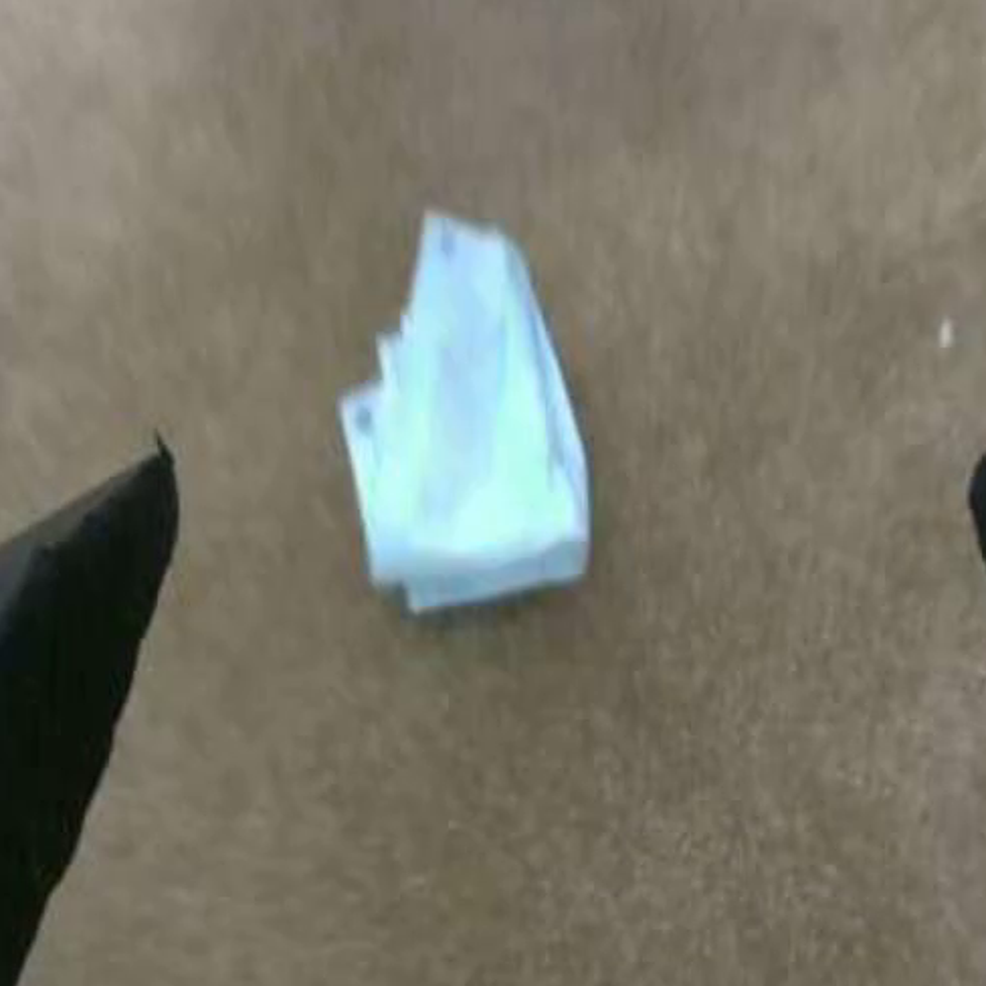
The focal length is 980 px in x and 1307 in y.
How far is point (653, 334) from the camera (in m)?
0.34
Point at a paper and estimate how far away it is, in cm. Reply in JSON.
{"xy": [465, 433], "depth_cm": 29.6}
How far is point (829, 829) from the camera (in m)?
0.28
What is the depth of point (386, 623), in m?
0.31
